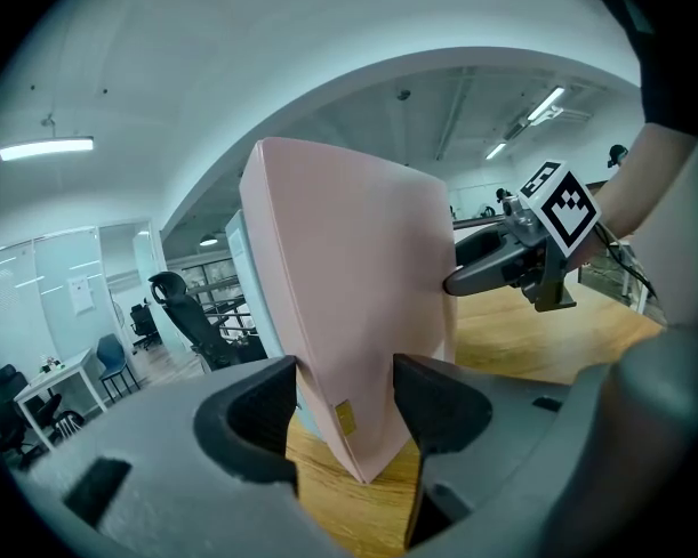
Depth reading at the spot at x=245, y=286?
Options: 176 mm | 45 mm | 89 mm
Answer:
176 mm
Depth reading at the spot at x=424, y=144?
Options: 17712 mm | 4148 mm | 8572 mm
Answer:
4148 mm
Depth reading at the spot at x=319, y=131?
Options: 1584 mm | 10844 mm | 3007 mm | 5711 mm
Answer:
3007 mm
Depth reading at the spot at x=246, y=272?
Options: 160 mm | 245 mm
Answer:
160 mm
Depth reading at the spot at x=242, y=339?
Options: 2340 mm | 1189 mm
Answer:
1189 mm
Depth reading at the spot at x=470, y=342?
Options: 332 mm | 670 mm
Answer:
332 mm
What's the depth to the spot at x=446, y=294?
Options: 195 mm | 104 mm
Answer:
195 mm
